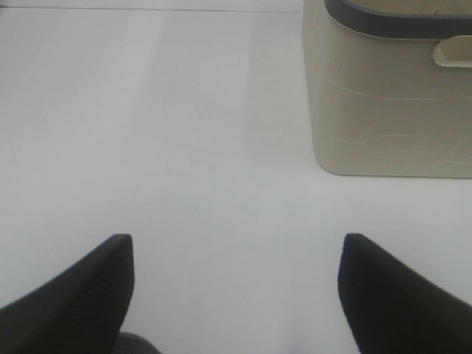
The axial distance from the jaws to the beige bin located at (391,96) is 23.2 cm.
In the end effector frame, the vertical misalignment between the approach axis and the beige bin located at (391,96) is 0.9 cm up.
Relative to the end effector, the beige bin located at (391,96) falls on the right.
